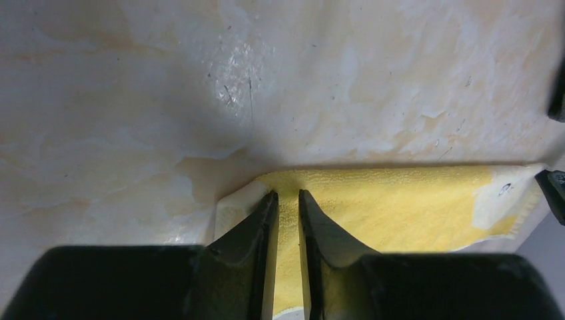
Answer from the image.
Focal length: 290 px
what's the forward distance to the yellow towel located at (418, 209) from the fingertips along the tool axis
In the pointing direction, the distance still to close between the jaws and the yellow towel located at (418, 209) is 4.3 cm.
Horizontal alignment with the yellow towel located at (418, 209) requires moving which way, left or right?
To bring the tool in line with the yellow towel located at (418, 209), nudge it right.
